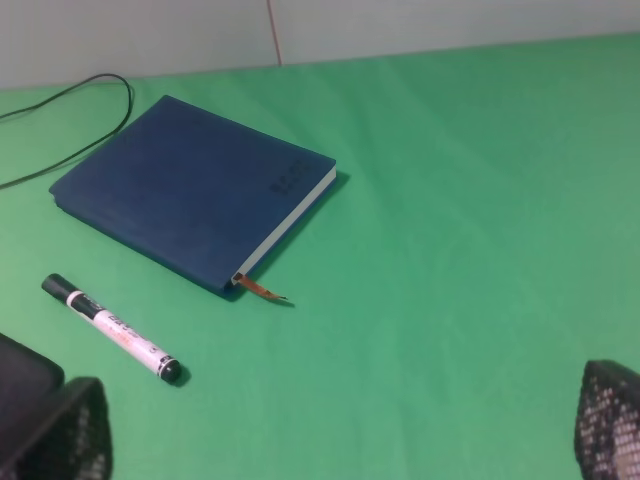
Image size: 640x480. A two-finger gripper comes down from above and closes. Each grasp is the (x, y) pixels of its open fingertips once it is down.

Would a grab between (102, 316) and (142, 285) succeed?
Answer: No

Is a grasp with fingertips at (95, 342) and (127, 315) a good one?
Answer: Yes

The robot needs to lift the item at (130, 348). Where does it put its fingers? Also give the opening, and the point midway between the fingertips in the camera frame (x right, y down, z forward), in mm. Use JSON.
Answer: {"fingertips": [[90, 345], [129, 310]], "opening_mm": 37, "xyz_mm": [-154, 63, 447]}

